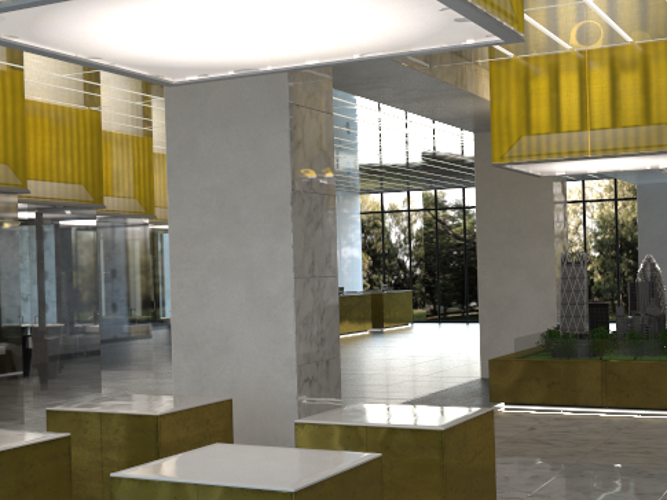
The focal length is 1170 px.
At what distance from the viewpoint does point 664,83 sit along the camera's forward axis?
19.9 metres

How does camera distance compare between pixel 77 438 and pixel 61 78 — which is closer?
pixel 77 438

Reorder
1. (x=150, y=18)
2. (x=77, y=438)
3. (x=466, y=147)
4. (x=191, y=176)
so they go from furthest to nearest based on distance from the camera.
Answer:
(x=466, y=147)
(x=191, y=176)
(x=77, y=438)
(x=150, y=18)

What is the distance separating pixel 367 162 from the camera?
129 ft

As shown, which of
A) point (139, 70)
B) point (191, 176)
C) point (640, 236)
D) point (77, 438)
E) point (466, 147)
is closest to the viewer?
point (139, 70)

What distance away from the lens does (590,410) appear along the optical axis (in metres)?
20.9

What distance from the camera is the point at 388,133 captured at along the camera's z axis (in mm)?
31175

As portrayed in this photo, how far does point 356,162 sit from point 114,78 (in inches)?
759

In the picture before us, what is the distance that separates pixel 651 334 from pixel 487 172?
6.15 meters

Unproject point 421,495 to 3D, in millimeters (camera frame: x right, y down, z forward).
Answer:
(673, 1989, 9849)

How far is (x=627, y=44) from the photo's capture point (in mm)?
20139

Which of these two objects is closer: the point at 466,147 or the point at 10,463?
the point at 10,463

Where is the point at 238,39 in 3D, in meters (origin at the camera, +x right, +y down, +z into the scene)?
(-0.69, -1.54, 8.68)

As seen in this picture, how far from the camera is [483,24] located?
863cm

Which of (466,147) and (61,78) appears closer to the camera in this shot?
(61,78)

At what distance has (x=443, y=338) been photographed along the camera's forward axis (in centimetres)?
4199

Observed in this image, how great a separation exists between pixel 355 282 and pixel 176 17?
46.5m

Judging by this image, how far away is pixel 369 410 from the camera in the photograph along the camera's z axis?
1102 centimetres

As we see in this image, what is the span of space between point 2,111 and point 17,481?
10990 millimetres

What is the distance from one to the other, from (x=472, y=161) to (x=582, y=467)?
26.2m

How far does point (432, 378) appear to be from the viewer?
88.2ft

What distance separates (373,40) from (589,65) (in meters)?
11.9

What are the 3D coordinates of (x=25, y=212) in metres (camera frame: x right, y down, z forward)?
(-6.89, -0.87, 25.83)
